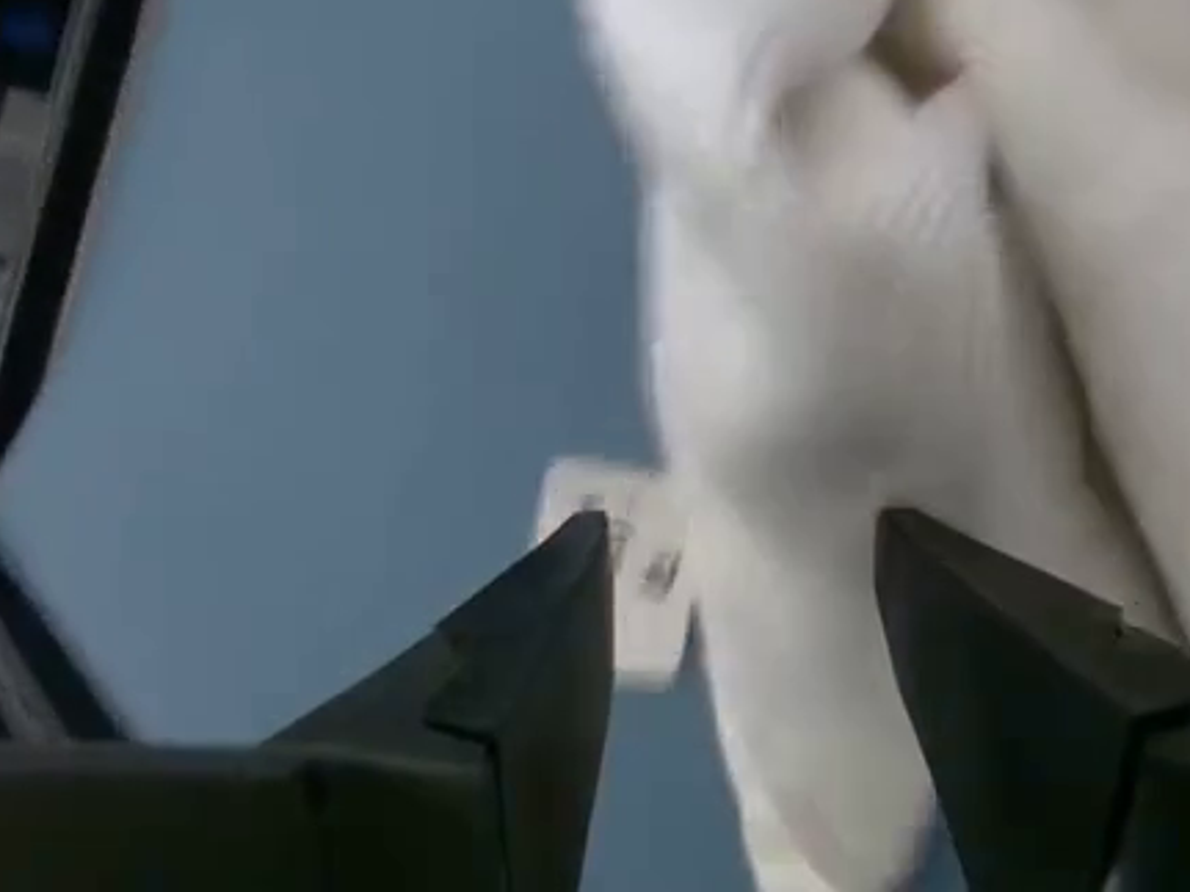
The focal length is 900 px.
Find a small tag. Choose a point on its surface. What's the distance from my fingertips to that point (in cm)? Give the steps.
Where the fingertips would meet: pixel (739, 560), depth ≈ 11.0 cm
Small tag: pixel (603, 487), depth ≈ 21.9 cm
Ahead = object depth − fingertip depth = 21.9 − 11.0 = 10.9 cm
Right of the fingertips ≈ -2.3 cm
Down from the fingertips ≈ 0.1 cm
Distance = √(ahead² + right² + down²) = √(10.9² + (-2.3)² + 0.1²) = 11.1 cm
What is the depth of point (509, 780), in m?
0.06
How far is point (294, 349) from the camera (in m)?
0.30
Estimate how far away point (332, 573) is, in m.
0.27
